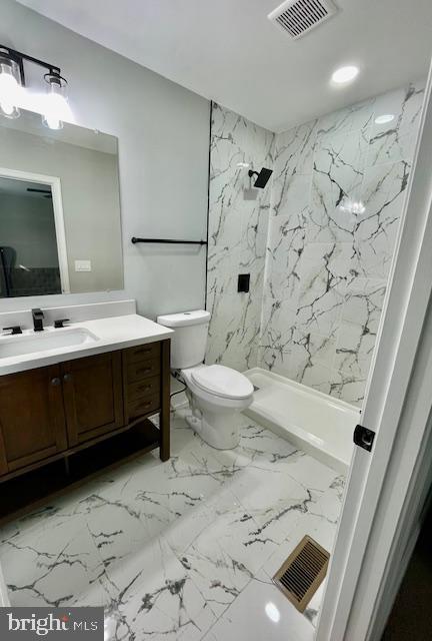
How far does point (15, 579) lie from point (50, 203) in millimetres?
1708

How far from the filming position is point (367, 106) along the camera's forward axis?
1.85 metres

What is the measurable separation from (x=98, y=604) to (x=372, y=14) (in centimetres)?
269

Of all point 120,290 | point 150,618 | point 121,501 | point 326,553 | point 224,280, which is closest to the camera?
point 150,618

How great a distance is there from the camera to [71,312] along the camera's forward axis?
159 cm

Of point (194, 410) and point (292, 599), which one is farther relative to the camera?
point (194, 410)

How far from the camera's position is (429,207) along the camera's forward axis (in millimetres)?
478

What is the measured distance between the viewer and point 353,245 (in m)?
2.03

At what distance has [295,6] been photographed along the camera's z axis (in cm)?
119

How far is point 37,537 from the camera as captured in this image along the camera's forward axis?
1.27 meters

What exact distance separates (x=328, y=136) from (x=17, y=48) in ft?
6.31

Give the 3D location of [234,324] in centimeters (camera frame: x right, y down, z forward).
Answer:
(17, 3, 253)

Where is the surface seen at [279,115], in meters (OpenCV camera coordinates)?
(0.48, -1.55, 2.08)

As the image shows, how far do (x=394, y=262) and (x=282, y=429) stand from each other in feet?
5.65

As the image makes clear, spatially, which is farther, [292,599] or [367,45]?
[367,45]

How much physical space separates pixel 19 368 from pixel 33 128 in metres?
1.18

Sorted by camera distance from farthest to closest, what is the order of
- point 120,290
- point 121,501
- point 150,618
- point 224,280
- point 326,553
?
point 224,280
point 120,290
point 121,501
point 326,553
point 150,618

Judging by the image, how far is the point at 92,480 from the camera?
1.55 metres

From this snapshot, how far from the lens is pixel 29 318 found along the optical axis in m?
1.46

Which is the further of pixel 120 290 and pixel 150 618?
pixel 120 290

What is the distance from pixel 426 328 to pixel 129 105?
191 centimetres

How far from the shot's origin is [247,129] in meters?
2.17

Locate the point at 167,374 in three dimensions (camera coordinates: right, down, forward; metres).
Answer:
(-0.28, 0.30, 1.56)
